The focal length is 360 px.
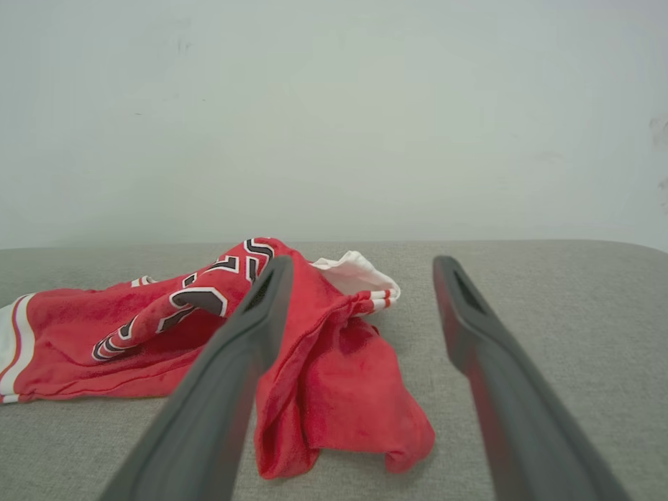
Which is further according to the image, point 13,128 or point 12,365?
point 13,128

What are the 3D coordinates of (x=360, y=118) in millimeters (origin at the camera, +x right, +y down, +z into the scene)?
(41, -201, 535)

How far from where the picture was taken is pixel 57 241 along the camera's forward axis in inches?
28.72

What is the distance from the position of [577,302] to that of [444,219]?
30.5cm

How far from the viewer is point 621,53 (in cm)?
45.0

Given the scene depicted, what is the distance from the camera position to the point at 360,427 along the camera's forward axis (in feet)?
0.591

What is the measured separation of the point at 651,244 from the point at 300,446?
2.258 feet

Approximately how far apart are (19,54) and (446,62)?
67.0cm

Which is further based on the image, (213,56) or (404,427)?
(213,56)

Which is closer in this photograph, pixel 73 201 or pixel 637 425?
pixel 637 425

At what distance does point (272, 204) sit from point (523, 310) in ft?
1.434

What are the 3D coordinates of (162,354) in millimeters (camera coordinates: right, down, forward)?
(-124, 76, 264)

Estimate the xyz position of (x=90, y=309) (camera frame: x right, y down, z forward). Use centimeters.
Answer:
(-19.3, 4.7, 28.9)

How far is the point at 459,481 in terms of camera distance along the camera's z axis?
0.187m

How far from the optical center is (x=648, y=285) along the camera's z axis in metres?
0.320

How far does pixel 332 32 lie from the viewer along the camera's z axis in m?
0.490

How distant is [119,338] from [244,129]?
0.409 metres

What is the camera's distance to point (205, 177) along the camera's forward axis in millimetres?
611

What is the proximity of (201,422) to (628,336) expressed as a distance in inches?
13.00

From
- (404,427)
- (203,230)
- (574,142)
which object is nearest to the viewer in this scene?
(404,427)

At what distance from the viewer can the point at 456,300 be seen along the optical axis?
0.086 metres

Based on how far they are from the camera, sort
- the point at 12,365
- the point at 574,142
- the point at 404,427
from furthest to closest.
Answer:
1. the point at 574,142
2. the point at 12,365
3. the point at 404,427

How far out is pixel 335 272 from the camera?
23.3 centimetres
